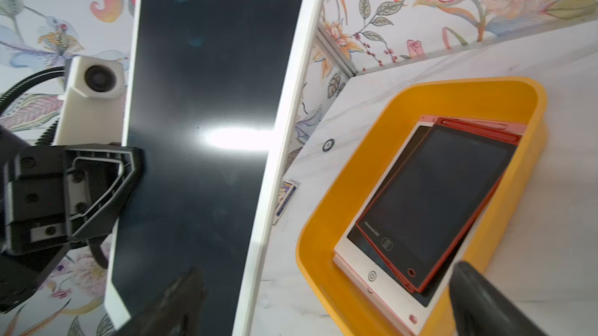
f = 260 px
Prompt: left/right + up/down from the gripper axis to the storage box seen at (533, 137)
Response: right by 22.0cm / down by 3.8cm

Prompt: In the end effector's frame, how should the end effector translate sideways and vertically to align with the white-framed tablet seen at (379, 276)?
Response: right by 7.3cm / down by 22.5cm

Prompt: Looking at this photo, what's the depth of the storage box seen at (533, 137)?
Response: around 27.7cm

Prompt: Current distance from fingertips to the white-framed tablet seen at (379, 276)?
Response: around 29.3cm

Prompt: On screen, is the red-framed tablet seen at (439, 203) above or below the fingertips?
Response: above

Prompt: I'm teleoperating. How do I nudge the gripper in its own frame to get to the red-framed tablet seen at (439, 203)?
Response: right by 15.0cm / down by 13.8cm / forward by 20.8cm

